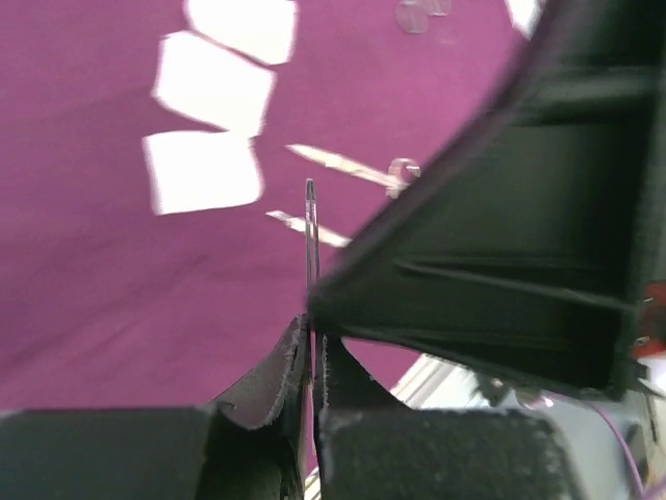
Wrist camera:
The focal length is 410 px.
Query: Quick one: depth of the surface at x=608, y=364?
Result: 8.8 centimetres.
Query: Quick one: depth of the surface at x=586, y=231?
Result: 8.6 centimetres.
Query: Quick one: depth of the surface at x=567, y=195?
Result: 8.4 centimetres.
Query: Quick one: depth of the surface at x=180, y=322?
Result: 25.8 centimetres.
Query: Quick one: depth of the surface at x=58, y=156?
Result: 21.7 centimetres.
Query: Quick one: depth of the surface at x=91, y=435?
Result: 3.2 centimetres.
